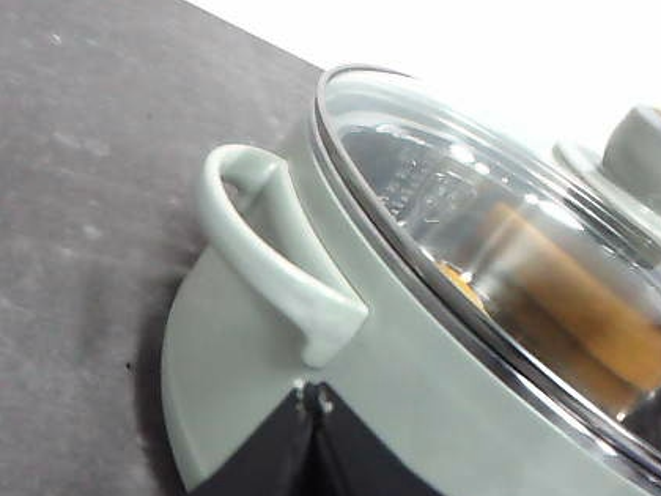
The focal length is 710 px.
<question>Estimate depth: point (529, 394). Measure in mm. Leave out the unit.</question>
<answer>174</answer>
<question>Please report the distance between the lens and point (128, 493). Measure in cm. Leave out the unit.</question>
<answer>25.1</answer>
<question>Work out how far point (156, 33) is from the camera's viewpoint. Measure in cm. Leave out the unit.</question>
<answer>60.3</answer>
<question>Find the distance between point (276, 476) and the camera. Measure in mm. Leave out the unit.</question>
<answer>94</answer>
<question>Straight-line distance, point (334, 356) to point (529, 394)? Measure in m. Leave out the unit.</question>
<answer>0.052</answer>
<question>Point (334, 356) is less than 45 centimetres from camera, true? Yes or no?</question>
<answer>yes</answer>
